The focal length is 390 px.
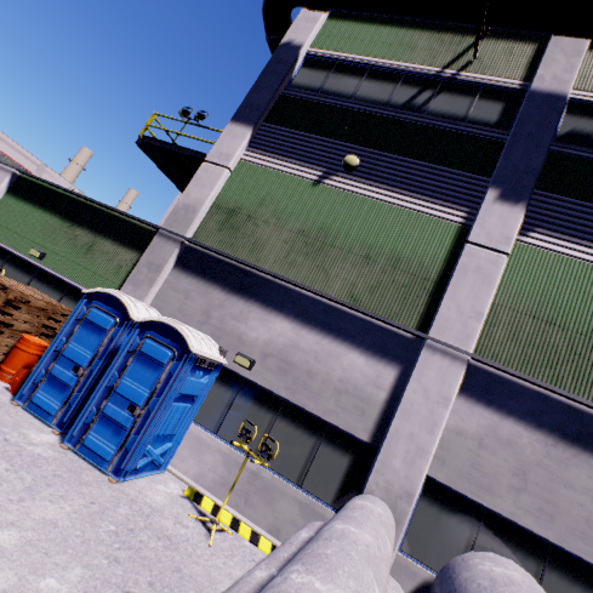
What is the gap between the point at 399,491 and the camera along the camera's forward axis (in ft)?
25.0

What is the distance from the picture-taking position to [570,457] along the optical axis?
718cm

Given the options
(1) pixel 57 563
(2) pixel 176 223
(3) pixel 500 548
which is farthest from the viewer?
(2) pixel 176 223

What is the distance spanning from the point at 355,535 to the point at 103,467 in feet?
16.5

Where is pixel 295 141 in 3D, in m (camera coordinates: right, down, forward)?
(-0.02, -4.68, 11.47)

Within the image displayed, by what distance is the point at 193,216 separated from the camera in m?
11.3

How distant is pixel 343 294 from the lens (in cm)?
946

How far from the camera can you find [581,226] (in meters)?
8.44

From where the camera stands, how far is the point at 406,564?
7.38 metres

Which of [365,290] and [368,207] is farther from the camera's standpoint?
[368,207]

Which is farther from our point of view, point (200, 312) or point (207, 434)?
point (200, 312)

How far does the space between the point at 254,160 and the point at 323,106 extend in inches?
107

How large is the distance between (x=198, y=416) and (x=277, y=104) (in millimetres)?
9509

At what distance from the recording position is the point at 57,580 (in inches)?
178

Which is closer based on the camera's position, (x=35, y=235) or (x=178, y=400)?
(x=178, y=400)

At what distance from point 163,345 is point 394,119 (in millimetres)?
8625

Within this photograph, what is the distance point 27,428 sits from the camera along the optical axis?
304 inches

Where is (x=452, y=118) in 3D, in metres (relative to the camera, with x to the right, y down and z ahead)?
(4.38, -5.00, 10.42)

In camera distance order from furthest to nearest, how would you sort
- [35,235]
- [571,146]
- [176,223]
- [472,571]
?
[35,235]
[176,223]
[571,146]
[472,571]

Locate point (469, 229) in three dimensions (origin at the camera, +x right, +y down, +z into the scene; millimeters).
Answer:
(4128, -1599, 8950)

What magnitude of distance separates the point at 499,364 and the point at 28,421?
947 centimetres

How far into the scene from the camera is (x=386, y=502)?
761 centimetres

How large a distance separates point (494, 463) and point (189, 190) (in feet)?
34.0
